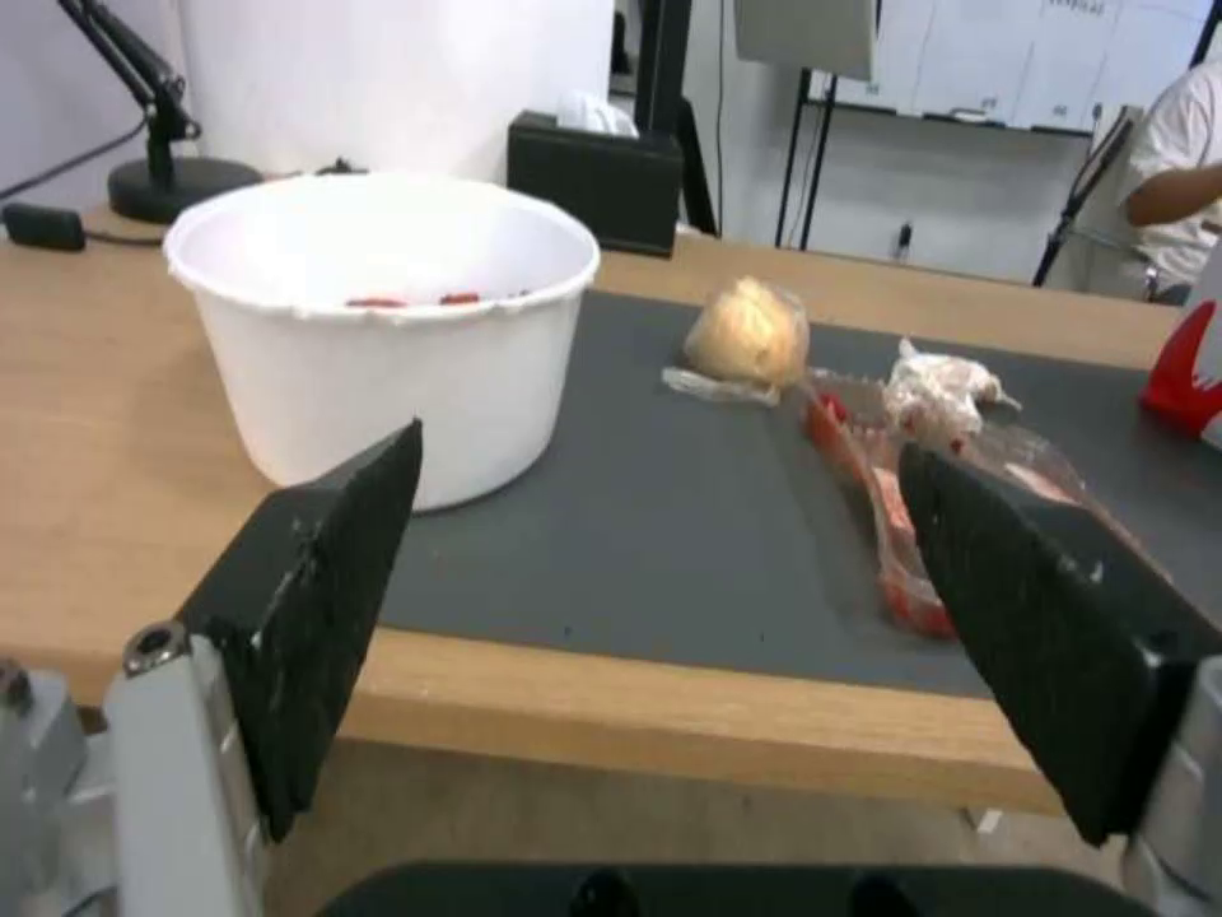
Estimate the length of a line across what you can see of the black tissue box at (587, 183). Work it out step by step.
True size ≈ 19.3 cm
Endpoints: (506, 170), (677, 198)
Size in pixels = √((677 − 506)² + (198 − 170)²) = 173 px
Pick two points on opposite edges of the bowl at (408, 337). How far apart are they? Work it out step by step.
True size ≈ 18.0 cm
Endpoints: (197, 302), (567, 365)
Size in pixels = √((567 − 197)² + (365 − 302)²) = 375 px
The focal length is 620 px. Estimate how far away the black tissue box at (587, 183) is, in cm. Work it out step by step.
Distance = focal length × true size ÷ size in pixels = 620 × 19.3 ÷ 173 = 69.2 cm
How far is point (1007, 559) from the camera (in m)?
0.099
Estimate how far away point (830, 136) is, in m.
2.880
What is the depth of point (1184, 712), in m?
0.075
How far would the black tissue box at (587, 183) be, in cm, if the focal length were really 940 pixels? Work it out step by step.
Distance = focal length × true size ÷ size in pixels = 940 × 19.3 ÷ 173 = 104.9 cm
